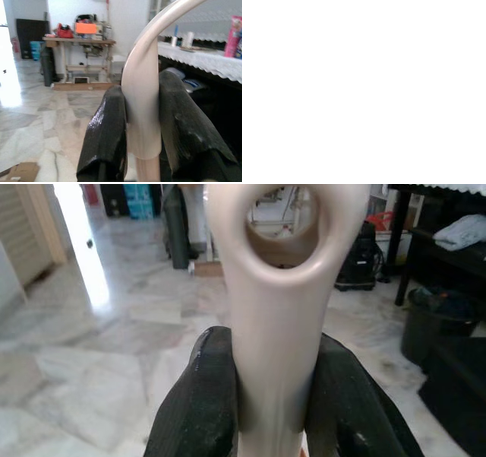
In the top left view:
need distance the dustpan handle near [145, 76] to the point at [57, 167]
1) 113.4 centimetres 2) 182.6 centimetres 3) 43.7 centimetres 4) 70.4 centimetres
1) 113.4 centimetres
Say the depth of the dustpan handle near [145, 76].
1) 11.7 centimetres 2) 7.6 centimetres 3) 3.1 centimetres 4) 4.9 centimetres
2) 7.6 centimetres
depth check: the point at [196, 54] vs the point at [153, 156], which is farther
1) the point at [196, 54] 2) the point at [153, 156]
1) the point at [196, 54]
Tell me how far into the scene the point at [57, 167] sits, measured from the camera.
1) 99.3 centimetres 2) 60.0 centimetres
1) 99.3 centimetres
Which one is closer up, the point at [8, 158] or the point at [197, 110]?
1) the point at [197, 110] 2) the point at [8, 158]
1) the point at [197, 110]
